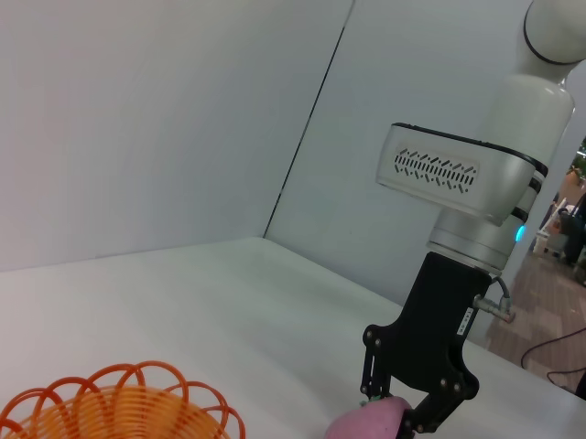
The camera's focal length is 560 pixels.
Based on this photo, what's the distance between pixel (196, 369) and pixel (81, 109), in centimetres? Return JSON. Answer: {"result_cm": 25.3}
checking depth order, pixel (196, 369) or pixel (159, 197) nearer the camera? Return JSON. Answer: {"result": "pixel (196, 369)"}
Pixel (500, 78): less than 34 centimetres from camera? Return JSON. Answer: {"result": false}
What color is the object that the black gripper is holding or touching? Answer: Pink
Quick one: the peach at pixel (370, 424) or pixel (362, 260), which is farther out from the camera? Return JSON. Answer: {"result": "pixel (362, 260)"}
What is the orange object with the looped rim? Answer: It is a basket.
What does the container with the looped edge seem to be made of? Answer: Plastic
